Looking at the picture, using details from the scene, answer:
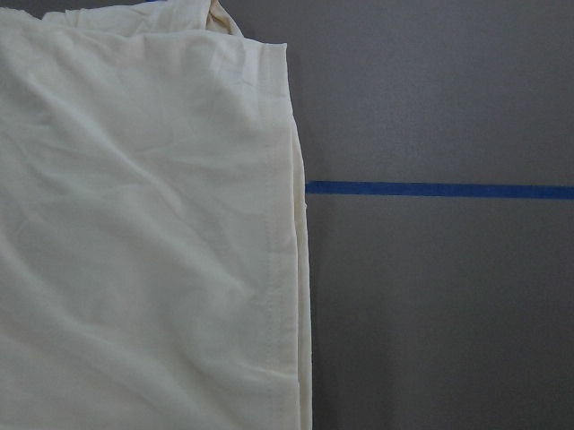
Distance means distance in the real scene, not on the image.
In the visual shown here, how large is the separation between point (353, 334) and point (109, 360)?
15.6 cm

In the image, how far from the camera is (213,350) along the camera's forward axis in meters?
0.263

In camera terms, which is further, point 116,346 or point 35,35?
point 35,35

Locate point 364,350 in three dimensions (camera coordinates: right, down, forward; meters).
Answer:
(0.049, 0.089, 0.268)

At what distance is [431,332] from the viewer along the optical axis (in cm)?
27.0

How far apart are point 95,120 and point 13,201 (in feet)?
0.276

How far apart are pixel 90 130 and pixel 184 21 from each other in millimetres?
117

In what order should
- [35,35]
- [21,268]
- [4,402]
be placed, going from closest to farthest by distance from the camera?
[4,402] → [21,268] → [35,35]

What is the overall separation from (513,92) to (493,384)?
0.217m

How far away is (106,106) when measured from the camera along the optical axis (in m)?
0.323

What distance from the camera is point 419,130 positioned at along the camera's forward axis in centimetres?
31.5

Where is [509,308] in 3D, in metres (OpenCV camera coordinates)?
(0.146, 0.063, 0.273)

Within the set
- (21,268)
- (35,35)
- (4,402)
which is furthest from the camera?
(35,35)

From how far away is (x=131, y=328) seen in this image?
26.7cm

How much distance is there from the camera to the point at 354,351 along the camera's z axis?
0.878 ft

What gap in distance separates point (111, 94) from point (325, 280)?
0.723 ft

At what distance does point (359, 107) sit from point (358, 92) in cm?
1.3

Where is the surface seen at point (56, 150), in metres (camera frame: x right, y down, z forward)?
(-0.174, -0.047, 0.312)

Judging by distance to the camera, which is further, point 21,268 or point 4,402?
point 21,268

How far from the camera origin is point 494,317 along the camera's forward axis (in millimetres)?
271

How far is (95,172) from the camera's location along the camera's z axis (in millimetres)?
305

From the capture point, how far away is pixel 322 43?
0.341 metres

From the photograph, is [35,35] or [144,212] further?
[35,35]
